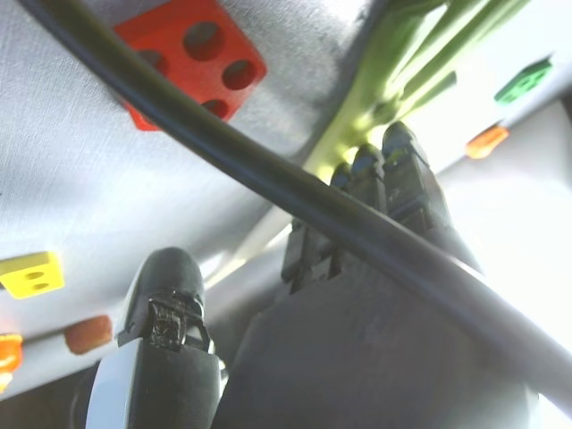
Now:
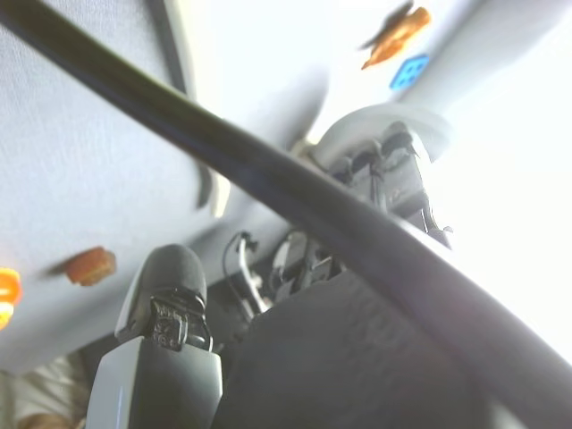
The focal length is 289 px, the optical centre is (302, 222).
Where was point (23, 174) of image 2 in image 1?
[111, 265]
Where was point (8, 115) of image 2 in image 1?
[144, 230]
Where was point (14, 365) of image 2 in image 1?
out of view
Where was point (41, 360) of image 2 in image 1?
out of view
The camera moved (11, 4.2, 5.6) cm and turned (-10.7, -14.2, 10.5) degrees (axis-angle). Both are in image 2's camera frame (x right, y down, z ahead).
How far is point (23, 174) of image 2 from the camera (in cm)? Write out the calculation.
Same point in image 1: (111, 265)
Lens distortion: too large to triangulate
Depth ≈ 19.4 cm
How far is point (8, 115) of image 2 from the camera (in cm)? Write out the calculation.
Same point in image 1: (144, 230)
Lens distortion: too large to triangulate
Depth ≈ 15.8 cm
